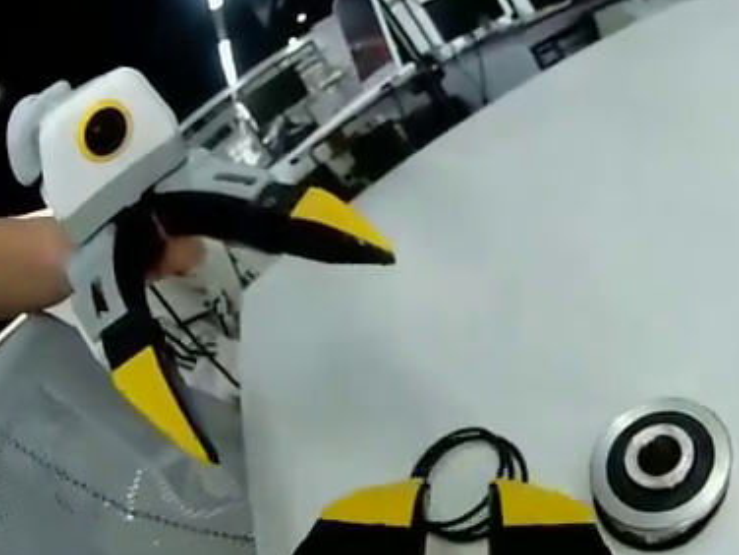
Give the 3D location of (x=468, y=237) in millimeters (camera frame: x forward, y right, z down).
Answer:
(294, 71, -29)

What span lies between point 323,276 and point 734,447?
36.7 cm

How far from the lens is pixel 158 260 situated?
0.721ft

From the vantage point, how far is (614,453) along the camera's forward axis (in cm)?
9.5

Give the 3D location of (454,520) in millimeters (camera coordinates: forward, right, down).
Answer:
(128, 27, 87)

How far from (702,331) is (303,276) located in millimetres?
383

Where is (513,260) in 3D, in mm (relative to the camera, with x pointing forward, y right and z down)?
(235, 85, -10)

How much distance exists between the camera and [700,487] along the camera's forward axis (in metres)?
0.070

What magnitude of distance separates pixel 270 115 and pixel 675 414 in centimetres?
364.5

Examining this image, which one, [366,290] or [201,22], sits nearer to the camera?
[366,290]

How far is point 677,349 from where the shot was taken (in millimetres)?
123

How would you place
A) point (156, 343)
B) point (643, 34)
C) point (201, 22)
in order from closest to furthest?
point (156, 343), point (643, 34), point (201, 22)

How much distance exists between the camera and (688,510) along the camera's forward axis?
0.069 metres

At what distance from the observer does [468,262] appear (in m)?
0.265

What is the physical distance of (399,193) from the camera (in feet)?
1.574

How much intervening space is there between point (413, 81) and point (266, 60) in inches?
169.64

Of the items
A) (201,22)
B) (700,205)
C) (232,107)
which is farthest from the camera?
(232,107)

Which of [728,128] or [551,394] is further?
[728,128]

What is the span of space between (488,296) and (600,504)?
0.146 meters

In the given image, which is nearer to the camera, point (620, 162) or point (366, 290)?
point (620, 162)

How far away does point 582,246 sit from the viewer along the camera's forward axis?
0.205 meters

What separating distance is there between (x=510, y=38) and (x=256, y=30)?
3168 millimetres

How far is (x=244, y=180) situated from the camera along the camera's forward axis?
0.191 meters
